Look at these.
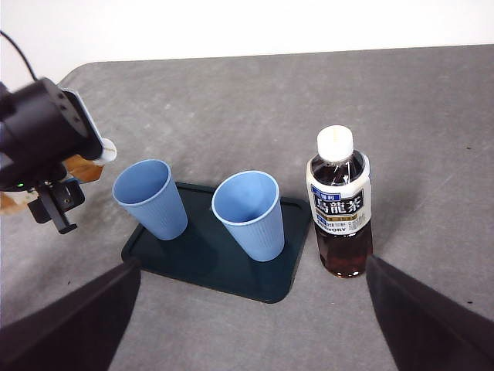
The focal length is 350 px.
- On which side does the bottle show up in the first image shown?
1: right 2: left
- 1
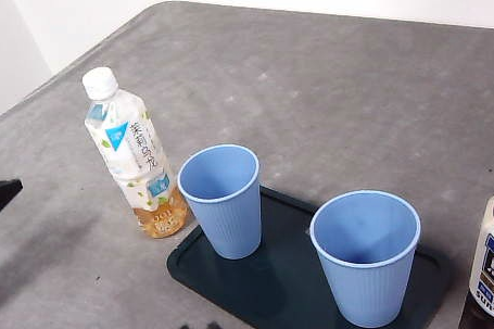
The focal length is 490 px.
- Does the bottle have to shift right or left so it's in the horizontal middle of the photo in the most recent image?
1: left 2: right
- 2
